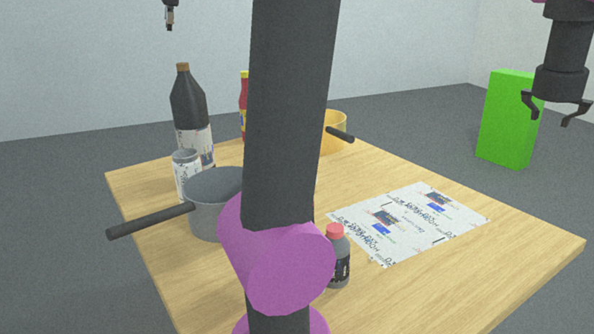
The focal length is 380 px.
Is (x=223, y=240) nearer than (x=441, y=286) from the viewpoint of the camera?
Yes

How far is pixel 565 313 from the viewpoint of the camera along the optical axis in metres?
1.37

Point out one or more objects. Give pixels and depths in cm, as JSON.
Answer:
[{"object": "bottle", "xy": [191, 116], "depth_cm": 93.0}]

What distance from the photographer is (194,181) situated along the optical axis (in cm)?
86.0

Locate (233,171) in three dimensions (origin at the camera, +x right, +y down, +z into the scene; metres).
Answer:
(-0.150, 0.011, 0.896)

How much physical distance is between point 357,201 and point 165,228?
1.450 ft

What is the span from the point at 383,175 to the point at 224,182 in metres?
0.43

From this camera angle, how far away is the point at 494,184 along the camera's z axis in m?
2.23

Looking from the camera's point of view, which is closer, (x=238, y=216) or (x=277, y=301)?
(x=277, y=301)

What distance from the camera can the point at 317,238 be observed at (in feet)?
1.35

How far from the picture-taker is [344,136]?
0.97 m

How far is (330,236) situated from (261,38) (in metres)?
0.38

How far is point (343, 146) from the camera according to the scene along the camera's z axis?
118.7cm

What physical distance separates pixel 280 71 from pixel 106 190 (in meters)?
2.31

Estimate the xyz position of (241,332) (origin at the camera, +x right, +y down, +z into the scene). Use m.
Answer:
(-0.078, 0.236, 0.544)

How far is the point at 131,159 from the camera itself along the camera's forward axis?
273.6 centimetres

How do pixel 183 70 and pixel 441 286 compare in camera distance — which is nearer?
pixel 441 286

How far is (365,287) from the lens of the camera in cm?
65.8
